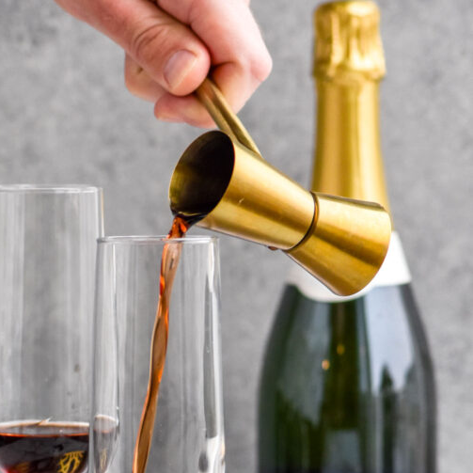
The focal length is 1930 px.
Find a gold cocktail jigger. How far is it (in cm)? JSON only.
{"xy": [275, 205], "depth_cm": 72.0}
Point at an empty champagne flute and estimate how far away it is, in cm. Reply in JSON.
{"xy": [154, 452], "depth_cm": 69.7}
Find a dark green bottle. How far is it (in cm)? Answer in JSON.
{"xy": [348, 380], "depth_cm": 105.9}
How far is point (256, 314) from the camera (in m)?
1.12
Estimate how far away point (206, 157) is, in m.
0.74
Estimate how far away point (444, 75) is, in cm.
109.6
